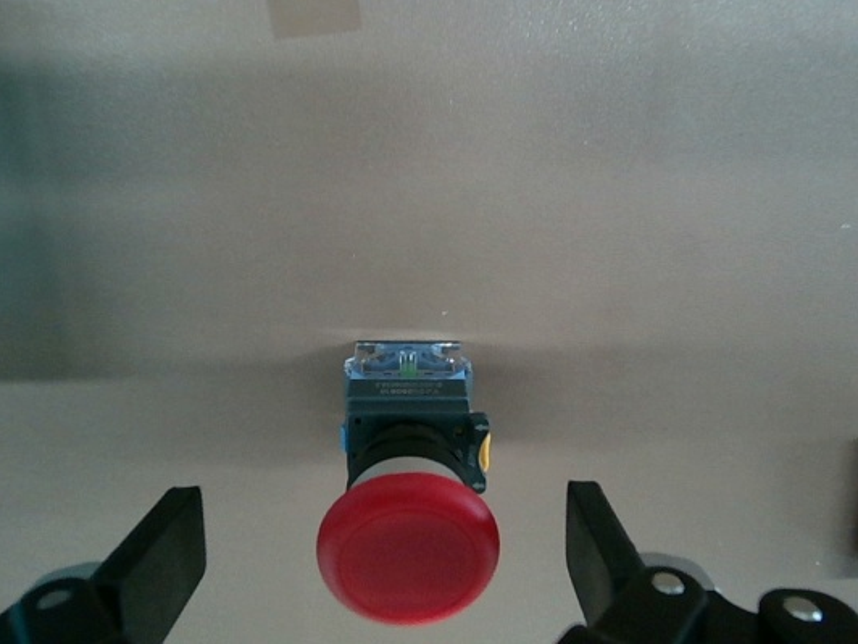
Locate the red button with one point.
(408, 552)

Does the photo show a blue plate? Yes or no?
No

